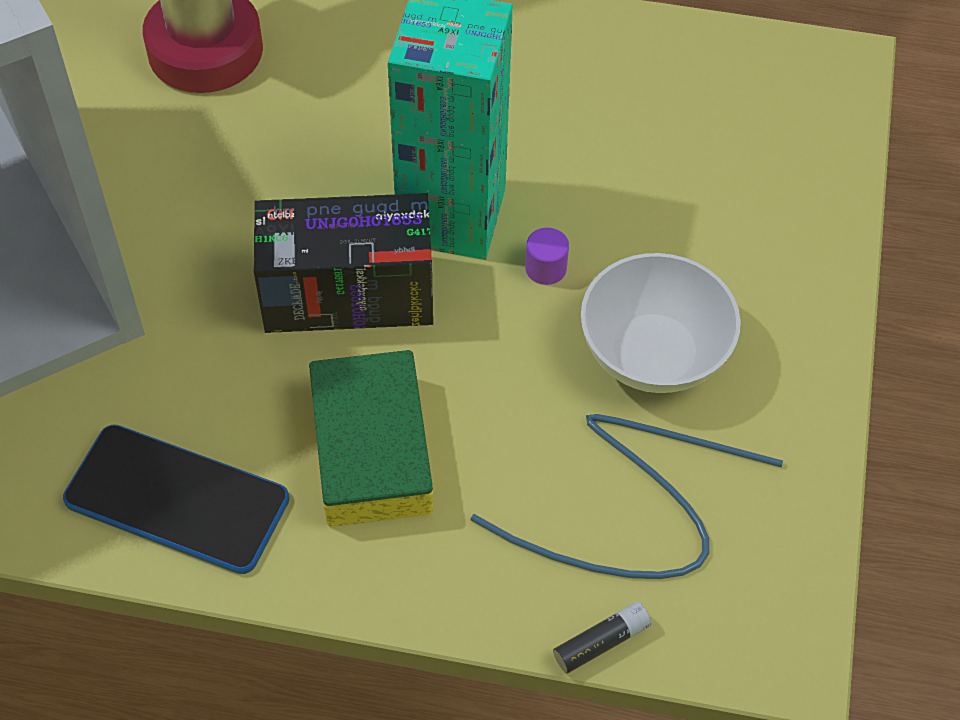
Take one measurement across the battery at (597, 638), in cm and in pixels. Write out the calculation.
True size ~ 6.7 cm
Edges: (557, 662), (646, 612)
Size in the image = sqrt((646 - 557)**2 + (662 - 612)**2) = 102 px
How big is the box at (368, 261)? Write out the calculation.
True size ~ 12.4 cm
Edges: (254, 266), (431, 259)
Size in the image = sqrt((431 - 254)**2 + (266 - 259)**2) = 177 px
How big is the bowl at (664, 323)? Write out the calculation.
True size ~ 11.1 cm
Edges: (582, 323), (739, 323)
Size in the image = 739 - 582 = 157 px
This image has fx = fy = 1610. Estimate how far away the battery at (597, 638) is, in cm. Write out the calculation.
Distance from the camera = focal length * true size / size in the image = 1610 * 6.7 / 102 = 105.8 cm
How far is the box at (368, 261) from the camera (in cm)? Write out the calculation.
Distance from the camera = focal length * true size / size in the image = 1610 * 12.4 / 177 = 112.8 cm
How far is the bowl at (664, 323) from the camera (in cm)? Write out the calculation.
Distance from the camera = focal length * true size / size in the image = 1610 * 11.1 / 157 = 113.8 cm
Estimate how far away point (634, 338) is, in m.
1.175
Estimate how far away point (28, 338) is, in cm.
115.4
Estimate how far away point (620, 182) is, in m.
1.258
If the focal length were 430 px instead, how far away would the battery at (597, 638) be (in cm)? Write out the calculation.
Distance from the camera = focal length * true size / size in the image = 430 * 6.7 / 102 = 28.2 cm
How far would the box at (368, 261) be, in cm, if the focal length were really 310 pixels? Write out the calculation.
Distance from the camera = focal length * true size / size in the image = 310 * 12.4 / 177 = 21.7 cm
